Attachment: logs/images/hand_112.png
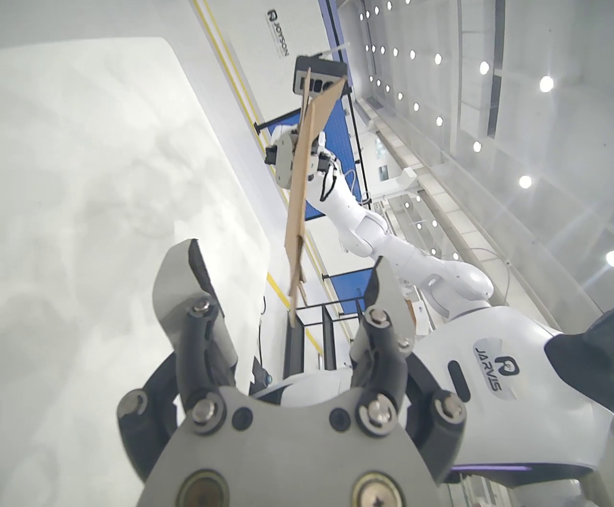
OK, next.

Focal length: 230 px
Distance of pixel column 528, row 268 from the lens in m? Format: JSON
{"result_m": 3.477}
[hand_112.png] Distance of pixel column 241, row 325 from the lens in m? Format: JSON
{"result_m": 0.512}
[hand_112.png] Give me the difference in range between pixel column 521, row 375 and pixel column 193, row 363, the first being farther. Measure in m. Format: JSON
{"result_m": 0.262}
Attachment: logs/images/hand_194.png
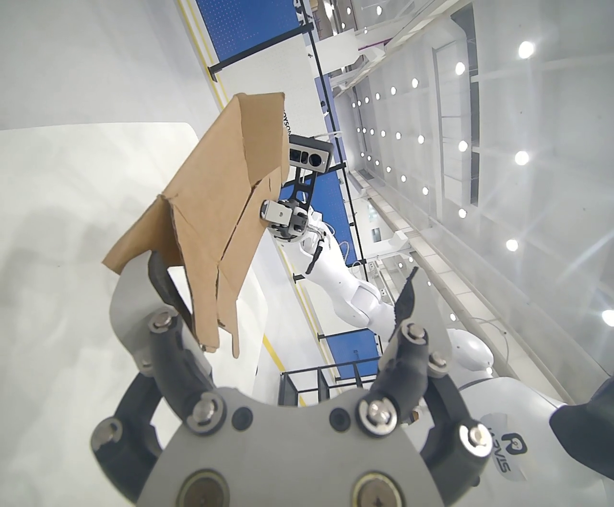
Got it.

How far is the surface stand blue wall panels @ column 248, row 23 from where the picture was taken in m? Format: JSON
{"result_m": 2.226}
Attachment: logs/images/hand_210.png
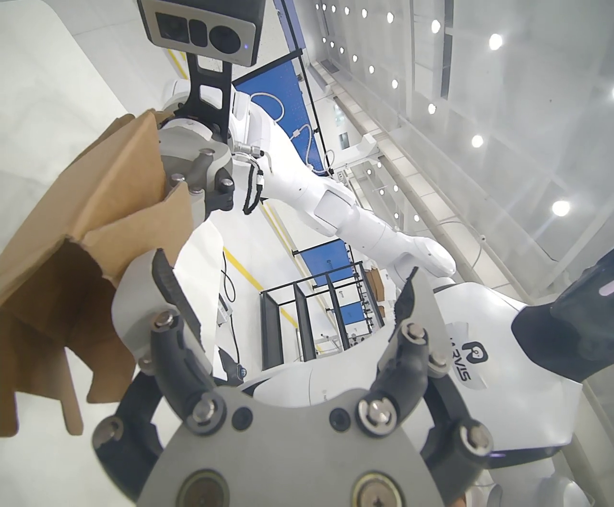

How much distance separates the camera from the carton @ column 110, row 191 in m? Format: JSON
{"result_m": 0.079}
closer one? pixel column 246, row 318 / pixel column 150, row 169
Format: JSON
{"result": "pixel column 150, row 169"}
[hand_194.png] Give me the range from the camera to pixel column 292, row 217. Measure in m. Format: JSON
{"result_m": 0.288}
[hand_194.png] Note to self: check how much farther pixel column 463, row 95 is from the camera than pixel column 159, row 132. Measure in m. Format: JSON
{"result_m": 2.895}
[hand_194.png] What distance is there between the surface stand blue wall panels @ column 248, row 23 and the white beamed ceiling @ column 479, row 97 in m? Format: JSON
{"result_m": 3.264}
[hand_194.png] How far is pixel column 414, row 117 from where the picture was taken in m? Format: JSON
{"result_m": 4.575}
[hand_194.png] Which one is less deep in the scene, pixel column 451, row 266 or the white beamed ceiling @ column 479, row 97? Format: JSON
{"result": "white beamed ceiling @ column 479, row 97"}
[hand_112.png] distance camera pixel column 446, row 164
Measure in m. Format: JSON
{"result_m": 4.679}
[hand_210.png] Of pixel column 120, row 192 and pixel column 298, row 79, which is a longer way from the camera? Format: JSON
{"result": "pixel column 298, row 79"}
